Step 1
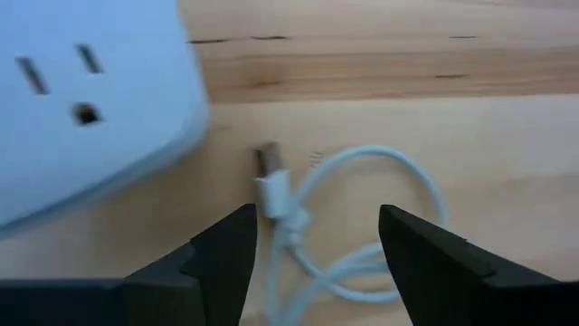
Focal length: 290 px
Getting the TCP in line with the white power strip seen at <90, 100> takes 58 mm left and 46 mm up.
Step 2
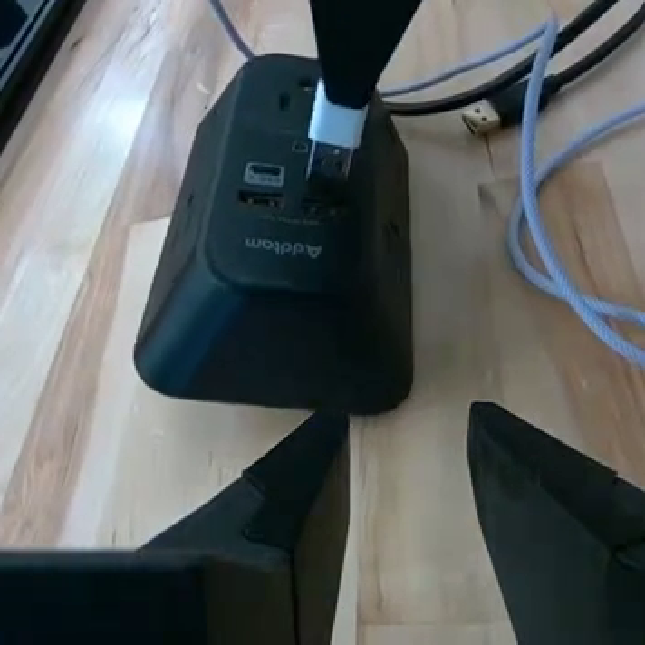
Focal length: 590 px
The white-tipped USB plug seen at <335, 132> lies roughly 93 mm from the fingertips.
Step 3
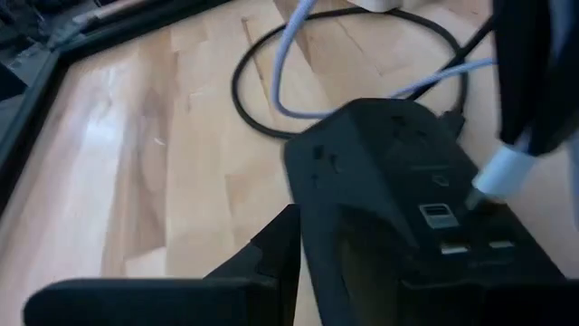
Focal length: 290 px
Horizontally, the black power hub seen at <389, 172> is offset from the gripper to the right.
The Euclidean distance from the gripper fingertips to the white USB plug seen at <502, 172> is 61 mm.
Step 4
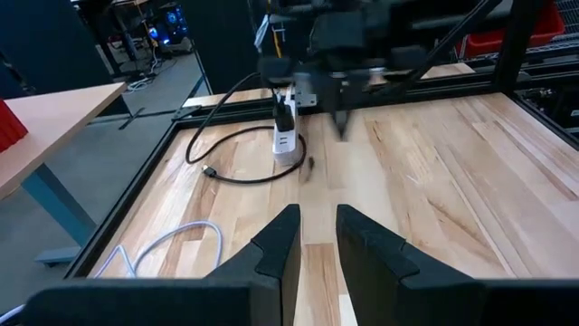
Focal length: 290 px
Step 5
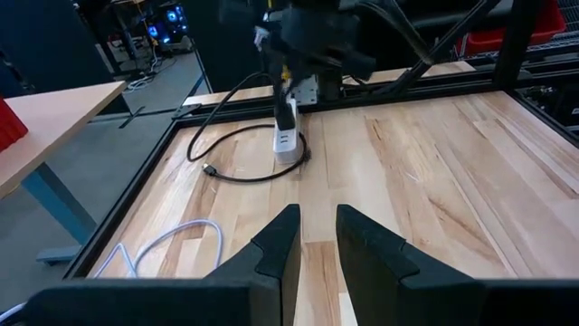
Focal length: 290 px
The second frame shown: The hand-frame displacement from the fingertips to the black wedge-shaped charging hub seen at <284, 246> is 30 mm left, 20 mm up and 62 mm forward.
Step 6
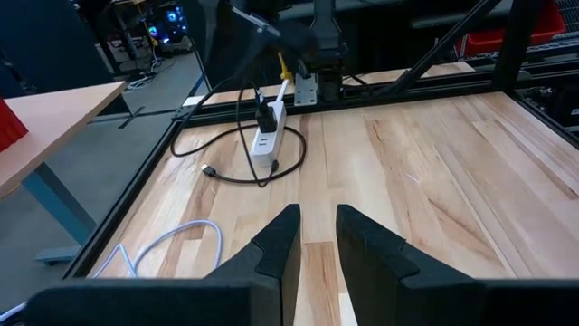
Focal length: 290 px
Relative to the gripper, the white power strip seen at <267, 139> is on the left.
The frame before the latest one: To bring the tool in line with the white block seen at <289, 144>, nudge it left.
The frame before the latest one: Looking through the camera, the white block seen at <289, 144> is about 504 mm away.
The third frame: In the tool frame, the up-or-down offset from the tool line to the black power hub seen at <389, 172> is 16 mm up.
